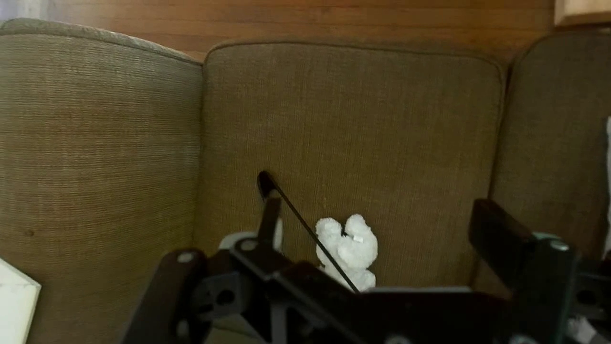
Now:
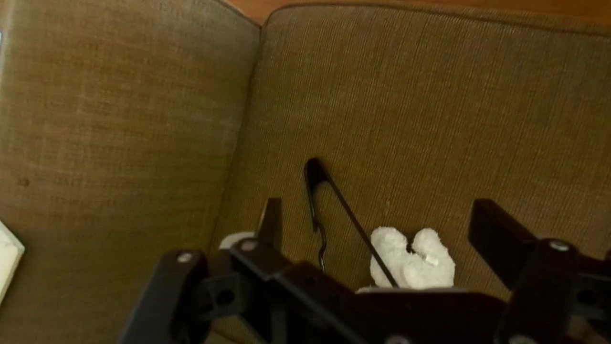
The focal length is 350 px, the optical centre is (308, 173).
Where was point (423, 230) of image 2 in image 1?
[351, 216]
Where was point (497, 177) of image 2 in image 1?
[398, 168]
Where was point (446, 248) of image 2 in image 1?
[369, 227]
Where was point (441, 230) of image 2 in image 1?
[365, 213]
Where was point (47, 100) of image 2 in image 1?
[36, 165]
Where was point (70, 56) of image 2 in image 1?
[49, 127]
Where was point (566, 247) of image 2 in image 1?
on the gripper
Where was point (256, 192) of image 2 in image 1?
[221, 205]
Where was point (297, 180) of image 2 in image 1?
[253, 190]
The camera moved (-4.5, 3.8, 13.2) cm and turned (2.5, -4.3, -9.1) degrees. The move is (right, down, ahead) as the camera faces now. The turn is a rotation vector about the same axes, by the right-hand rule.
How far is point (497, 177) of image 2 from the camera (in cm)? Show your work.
Match in image 1: (398, 168)
Lens distortion: small
Corrected for the turn = (398, 168) rotated by (-2.5, 4.3, 9.1) degrees = (425, 200)
Shift in x = 425 - 497 = -72 px
Pixels from centre = 425 - 308 = 117 px
Depth = (focal length * move right - pixels from centre * move ahead) / shift = (350 * (-4.5) - 117 * 13.2) / (-72) = (-1575 - 1544.4) / (-72) = -3119.4 / (-72) = 43.3 cm
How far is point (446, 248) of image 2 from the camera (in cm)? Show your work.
Match in image 1: (369, 227)
Lens distortion: small
Corrected for the turn = (369, 227) rotated by (-2.5, 4.3, 9.1) degrees = (386, 255)
Shift in x = 386 - 446 = -60 px
Pixels from centre = 386 - 308 = 78 px
Depth = (focal length * move right - pixels from centre * move ahead) / shift = (350 * (-4.5) - 78 * 13.2) / (-60) = (-1575 - 1029.6) / (-60) = -2604.6 / (-60) = 43.4 cm
